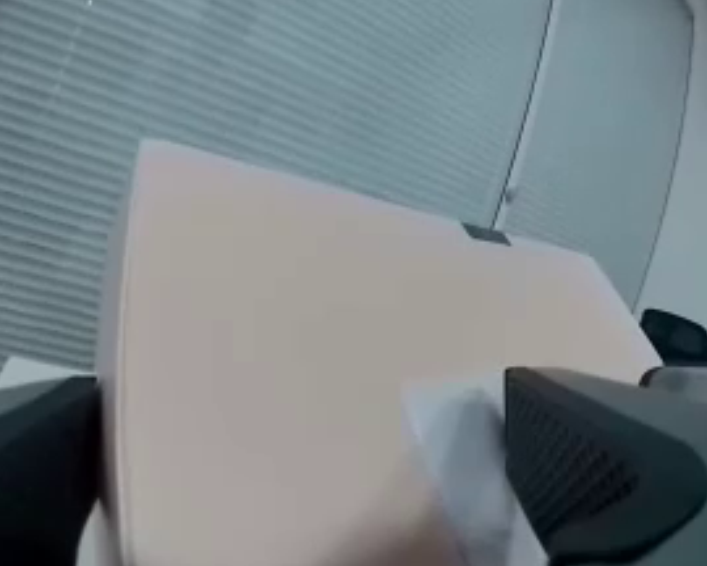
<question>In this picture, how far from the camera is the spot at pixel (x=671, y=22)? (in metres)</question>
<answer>1.154 m</answer>
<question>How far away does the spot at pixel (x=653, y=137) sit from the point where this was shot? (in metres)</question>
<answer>1.237 m</answer>
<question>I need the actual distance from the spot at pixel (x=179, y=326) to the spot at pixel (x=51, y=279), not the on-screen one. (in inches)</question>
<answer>23.9 in</answer>
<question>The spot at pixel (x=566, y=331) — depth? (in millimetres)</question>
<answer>141 mm</answer>
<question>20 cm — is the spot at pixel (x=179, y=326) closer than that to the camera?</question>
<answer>Yes</answer>
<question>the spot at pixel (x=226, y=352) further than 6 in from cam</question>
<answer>No</answer>
